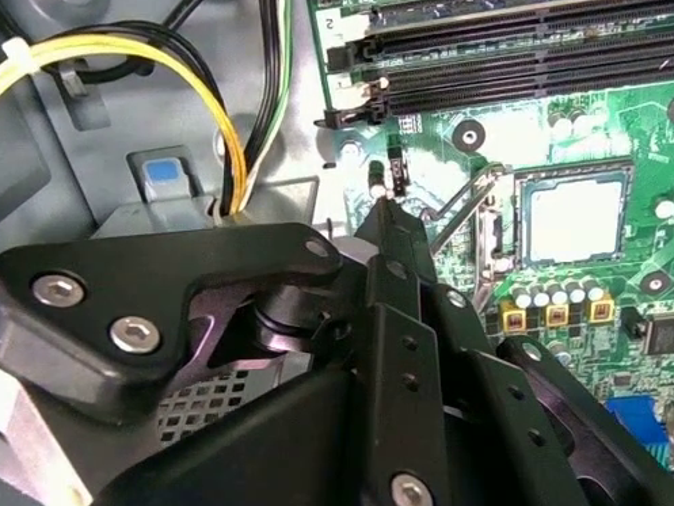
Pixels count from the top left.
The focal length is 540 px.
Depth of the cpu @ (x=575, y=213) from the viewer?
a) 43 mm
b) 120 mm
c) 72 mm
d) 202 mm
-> d) 202 mm
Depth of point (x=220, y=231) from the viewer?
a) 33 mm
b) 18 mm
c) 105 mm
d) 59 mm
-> c) 105 mm
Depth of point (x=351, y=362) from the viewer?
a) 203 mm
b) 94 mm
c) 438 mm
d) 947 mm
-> b) 94 mm
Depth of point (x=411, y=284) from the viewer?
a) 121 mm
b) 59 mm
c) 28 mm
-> a) 121 mm
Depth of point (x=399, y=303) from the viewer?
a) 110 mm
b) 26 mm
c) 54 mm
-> a) 110 mm
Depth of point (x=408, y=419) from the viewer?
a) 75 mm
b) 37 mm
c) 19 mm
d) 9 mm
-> a) 75 mm
